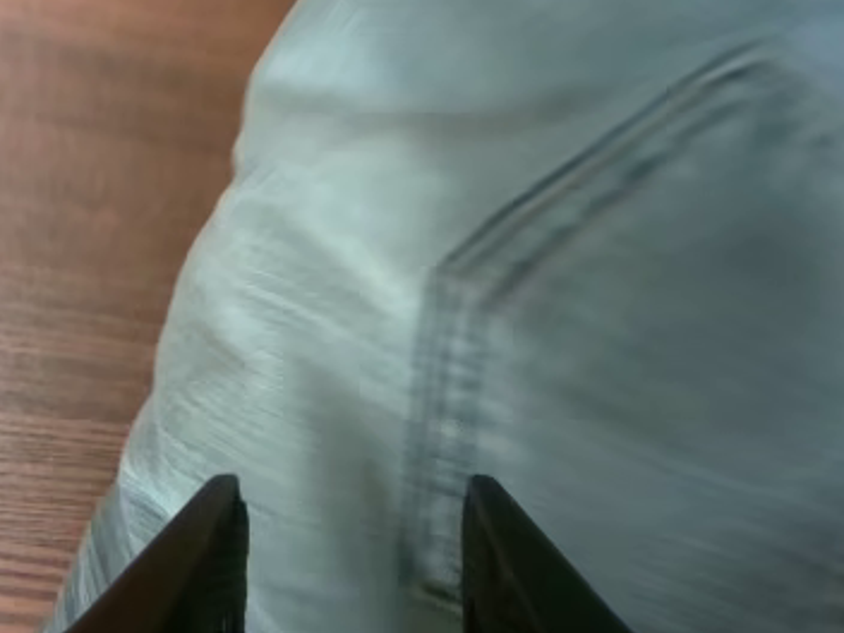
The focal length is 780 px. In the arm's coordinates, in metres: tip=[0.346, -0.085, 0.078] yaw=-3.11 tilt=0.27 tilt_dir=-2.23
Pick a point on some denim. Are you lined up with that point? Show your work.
Denim: pixel (660, 245)
Where the gripper would land: (290, 292)
Error right in the image ≈ 0.094 m
Error up in the image ≈ 0.007 m
Image right, in the arm's axes = (cos(yaw), sin(yaw)) = (cos(-3.11), sin(-3.11)) = (-1.000, -0.032)
Image up, in the arm's axes = (-sin(yaw), cos(yaw)) = (0.032, -1.000)
Move = error right × image right + error up × image up = 0.094 × (-1.000, -0.032) + 0.007 × (0.032, -1.000) = (-0.094, -0.010) m
Goal = tip + move = (0.346, -0.085) + (-0.094, -0.010) = (0.252, -0.095) m
Length of the move = √((-0.094)² + (-0.010)²) = 0.095 m
Lined up (within 0.02 m)? 0.095 ≥ 0.02, so no
